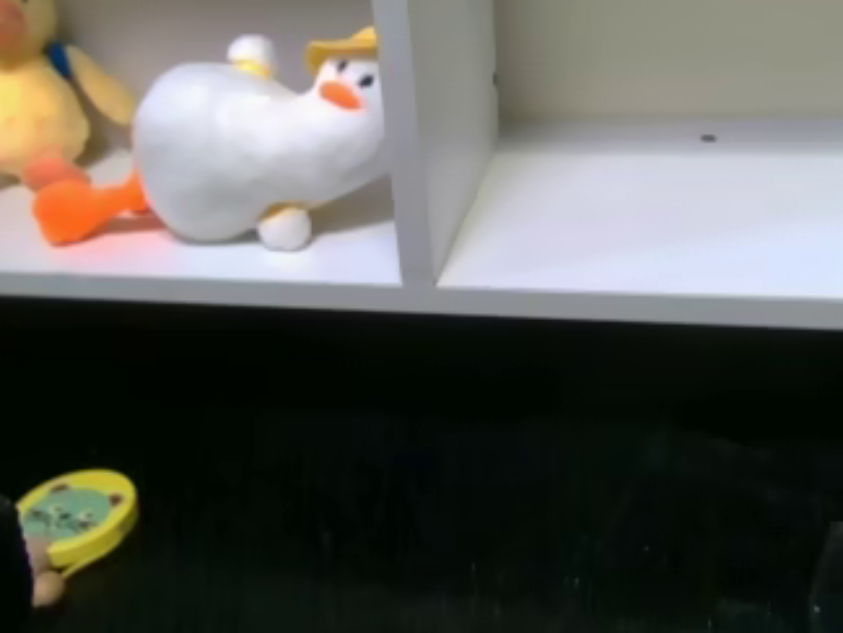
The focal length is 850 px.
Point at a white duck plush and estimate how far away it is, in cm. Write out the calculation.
Pixel: (252, 149)
Opposite edges: (202, 66), (214, 240)
Apparent span = sqrt((214 - 202)**2 + (240 - 66)**2) = 174 px
Real span ~ 7.1 cm
Distance from the camera = focal length * real span / apparent span = 850 * 7.1 / 174 = 34.7 cm
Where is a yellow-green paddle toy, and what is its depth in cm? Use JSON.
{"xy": [76, 520], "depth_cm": 33.5}
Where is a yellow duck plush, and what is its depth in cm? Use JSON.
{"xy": [6, 84], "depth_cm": 43.4}
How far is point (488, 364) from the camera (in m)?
0.422
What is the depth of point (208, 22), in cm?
47.6
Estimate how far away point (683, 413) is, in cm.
37.5
